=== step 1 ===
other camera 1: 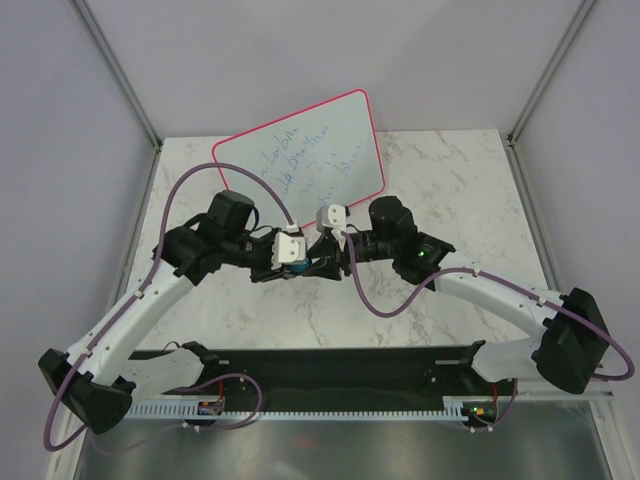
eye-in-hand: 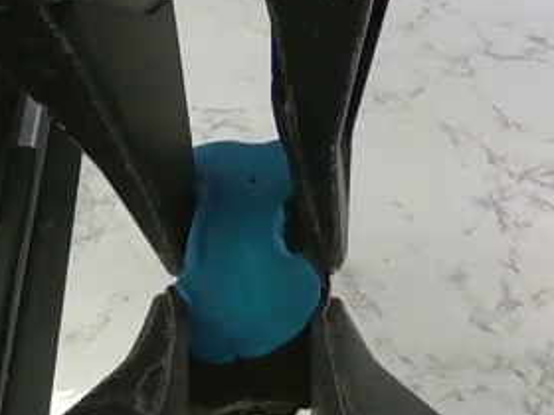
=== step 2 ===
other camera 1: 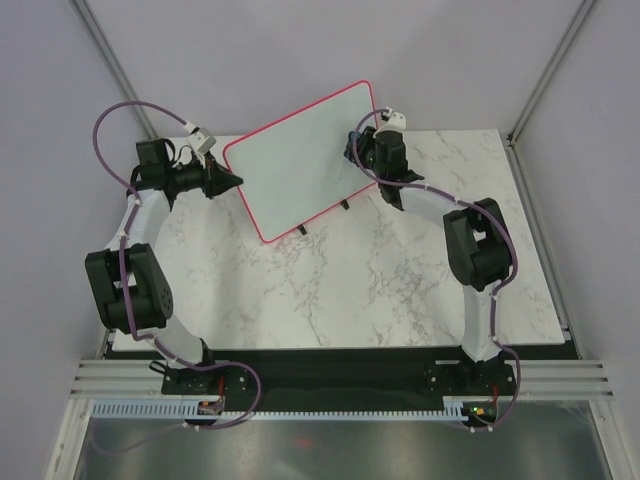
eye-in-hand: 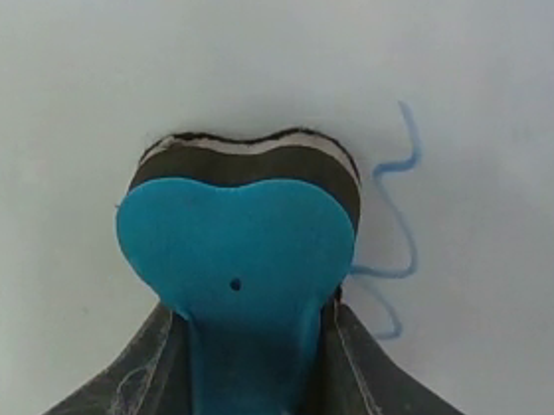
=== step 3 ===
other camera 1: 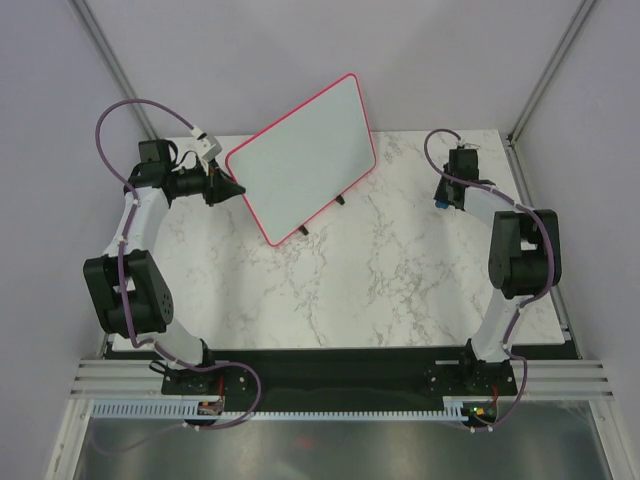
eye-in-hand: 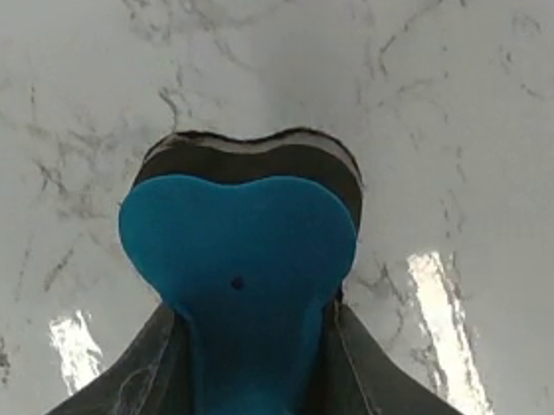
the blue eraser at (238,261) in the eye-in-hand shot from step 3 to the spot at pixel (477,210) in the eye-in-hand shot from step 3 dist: 8.6 cm
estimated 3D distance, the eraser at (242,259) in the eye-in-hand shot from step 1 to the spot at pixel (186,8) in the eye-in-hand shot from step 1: 37.9 cm
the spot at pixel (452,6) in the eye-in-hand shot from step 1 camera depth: 49.7 cm
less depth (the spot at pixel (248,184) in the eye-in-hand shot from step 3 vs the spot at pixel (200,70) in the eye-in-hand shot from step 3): the spot at pixel (248,184) in the eye-in-hand shot from step 3
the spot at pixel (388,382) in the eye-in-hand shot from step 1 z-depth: 10.3 cm
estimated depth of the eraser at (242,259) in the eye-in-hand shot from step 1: 14.8 cm
